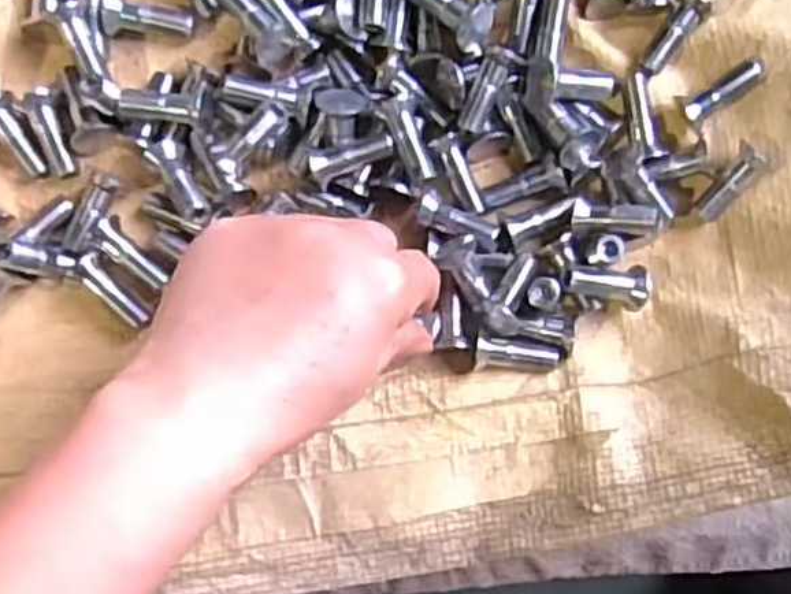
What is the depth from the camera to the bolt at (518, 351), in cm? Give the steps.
Opposite edges: (473, 352), (563, 354)
Actual size across the line of sight ≈ 3.8 cm
Apparent size = sqrt((563 - 473)^2 + (354 - 352)^2) = 90 px
Focal length ≈ 890 px
Distance from the camera = focal length * actual size / apparent size = 890 * 3.8 / 90 = 37.6 cm
